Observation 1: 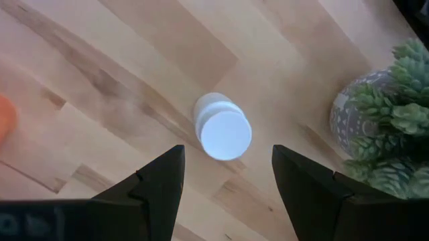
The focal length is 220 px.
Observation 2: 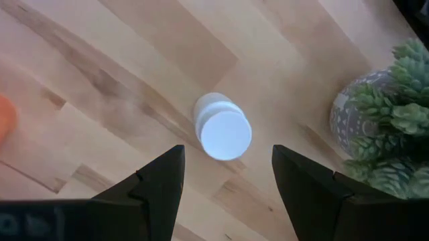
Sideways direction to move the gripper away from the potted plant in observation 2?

left

